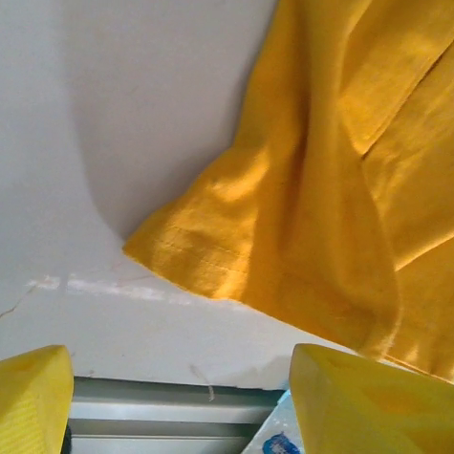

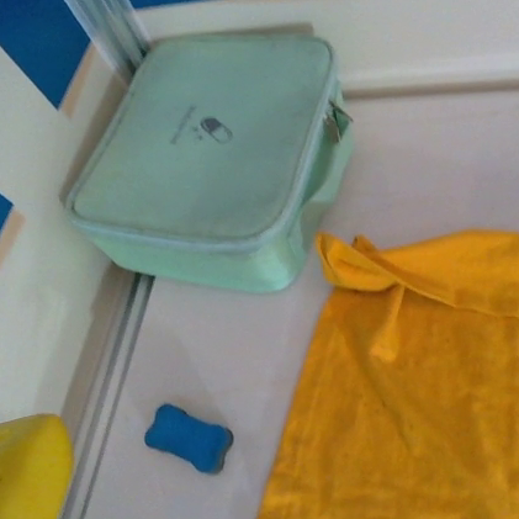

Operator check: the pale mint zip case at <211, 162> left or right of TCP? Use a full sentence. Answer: The lateral correction needed for the pale mint zip case at <211, 162> is to the left.
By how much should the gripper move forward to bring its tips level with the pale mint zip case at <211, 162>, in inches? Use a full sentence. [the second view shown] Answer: The axial distance from the jaws to the pale mint zip case at <211, 162> is 14.5in.
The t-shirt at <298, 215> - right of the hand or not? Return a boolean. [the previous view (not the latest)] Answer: true
